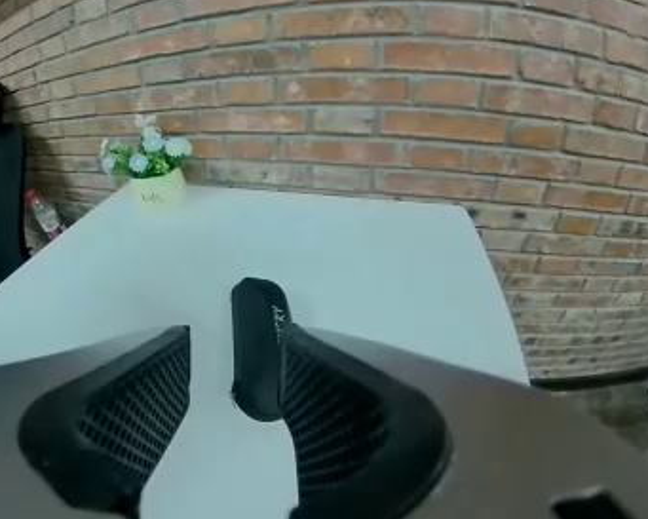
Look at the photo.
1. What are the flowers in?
The flowers are in a small pale yellow-green pot.
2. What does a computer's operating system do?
It manages the computer's hardware and lets other programs run on it.
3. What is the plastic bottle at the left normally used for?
It is normally used for holding a drink or another liquid.
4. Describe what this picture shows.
A gripper with black ridged fingers reaches over a white table that holds a dark, elongated case with light lettering and a small pot of flowers, with a brick wall behind.
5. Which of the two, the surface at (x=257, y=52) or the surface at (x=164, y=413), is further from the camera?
Comparing how far the surface at (x=257, y=52) and the surface at (x=164, y=413) are from the camera, the farther is the surface at (x=257, y=52).
